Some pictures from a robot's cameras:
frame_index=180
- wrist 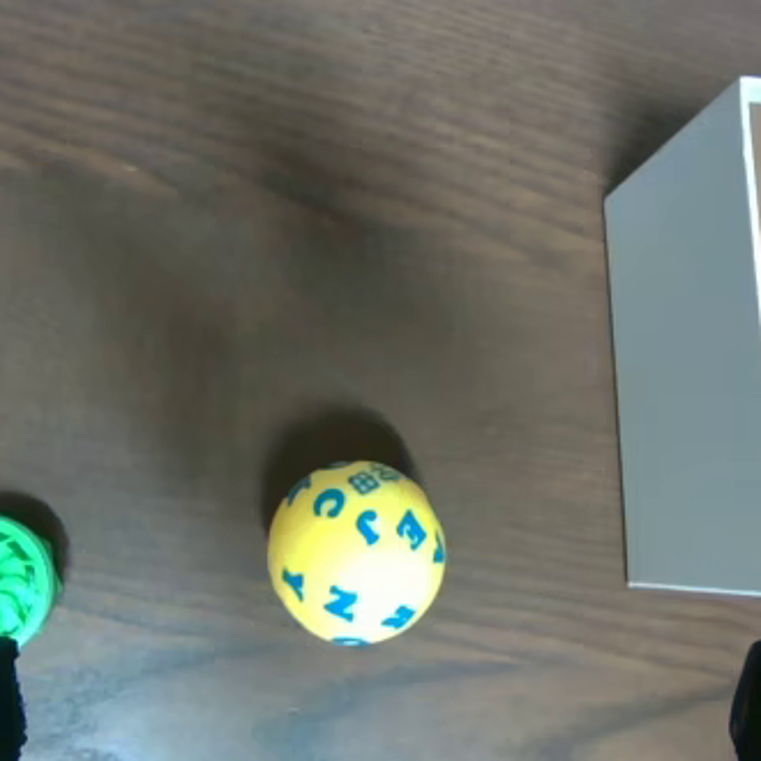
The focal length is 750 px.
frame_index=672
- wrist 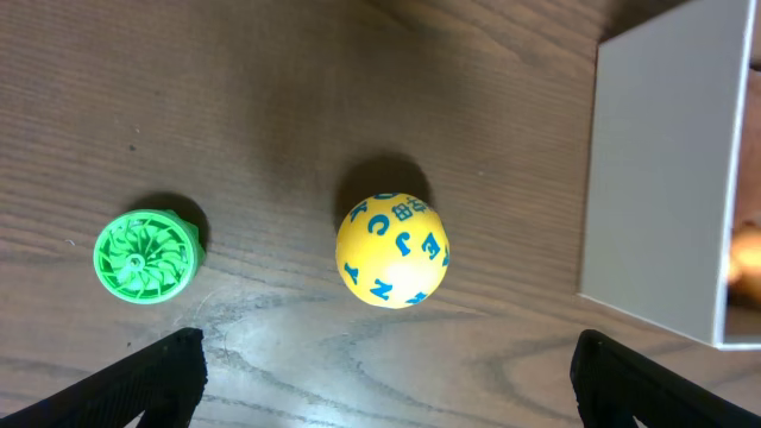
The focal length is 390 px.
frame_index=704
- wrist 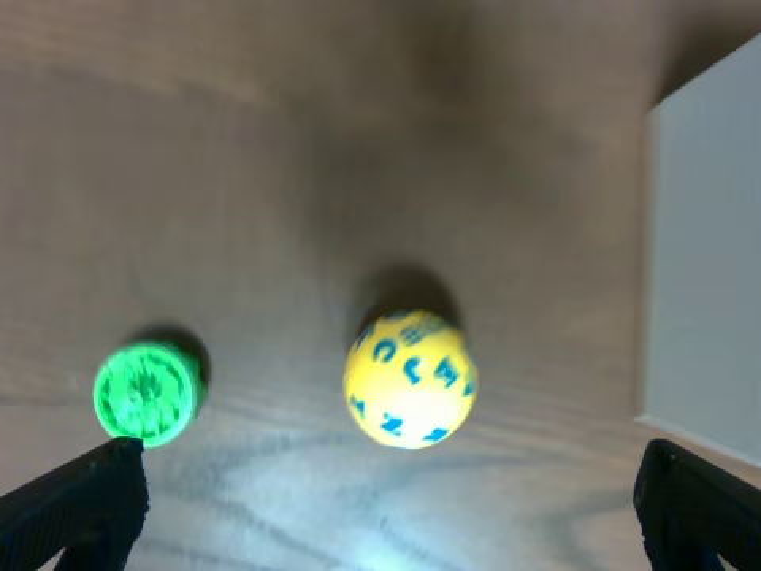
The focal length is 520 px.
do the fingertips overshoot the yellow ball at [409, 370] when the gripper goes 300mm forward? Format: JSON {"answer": true}
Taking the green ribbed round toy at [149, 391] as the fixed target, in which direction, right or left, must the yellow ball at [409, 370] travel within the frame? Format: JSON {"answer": "left"}
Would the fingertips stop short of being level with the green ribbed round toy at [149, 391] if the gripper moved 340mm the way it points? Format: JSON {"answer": false}
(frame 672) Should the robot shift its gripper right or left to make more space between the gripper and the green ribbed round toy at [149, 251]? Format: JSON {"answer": "right"}
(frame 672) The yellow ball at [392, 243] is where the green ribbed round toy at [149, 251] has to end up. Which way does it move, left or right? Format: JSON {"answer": "right"}
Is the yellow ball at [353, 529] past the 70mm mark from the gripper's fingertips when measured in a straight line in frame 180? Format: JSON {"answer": true}
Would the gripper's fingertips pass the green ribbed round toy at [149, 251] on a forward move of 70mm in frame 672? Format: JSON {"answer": false}
